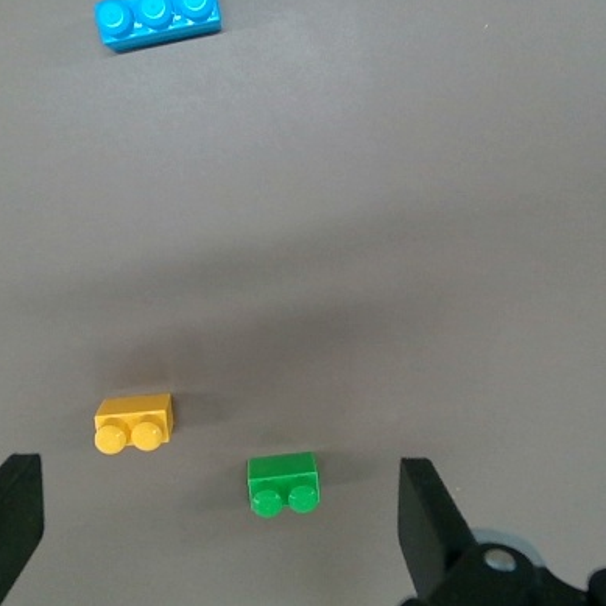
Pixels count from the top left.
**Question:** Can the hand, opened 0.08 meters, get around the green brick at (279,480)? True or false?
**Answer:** true

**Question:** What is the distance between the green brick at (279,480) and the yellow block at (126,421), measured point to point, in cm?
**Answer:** About 14.7 centimeters apart.

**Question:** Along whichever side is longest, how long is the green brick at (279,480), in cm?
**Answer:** I'd put the green brick at (279,480) at 6.3 centimeters.

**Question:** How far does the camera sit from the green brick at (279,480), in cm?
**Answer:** Somewhere near 54.2 centimeters.

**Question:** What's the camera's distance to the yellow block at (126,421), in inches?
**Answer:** Approximately 20.5 inches.

